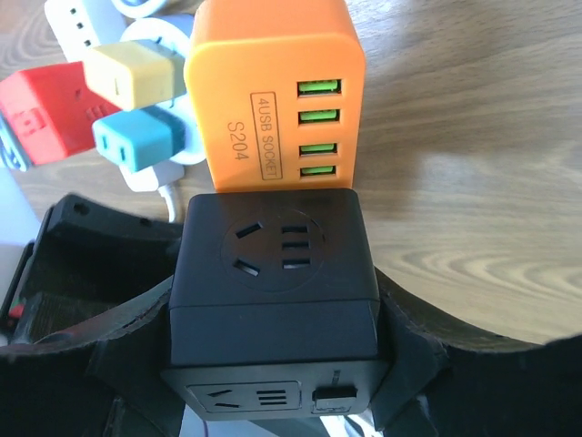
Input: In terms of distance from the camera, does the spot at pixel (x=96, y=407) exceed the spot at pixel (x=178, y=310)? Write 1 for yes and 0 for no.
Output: 0
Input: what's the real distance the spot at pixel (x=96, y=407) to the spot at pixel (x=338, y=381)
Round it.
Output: 2 in
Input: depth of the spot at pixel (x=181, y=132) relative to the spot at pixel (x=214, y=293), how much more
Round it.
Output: 6 in
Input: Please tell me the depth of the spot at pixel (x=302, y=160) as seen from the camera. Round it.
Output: 4 in
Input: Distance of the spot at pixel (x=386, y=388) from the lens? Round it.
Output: 4 in
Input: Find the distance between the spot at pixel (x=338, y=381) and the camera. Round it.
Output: 4 in
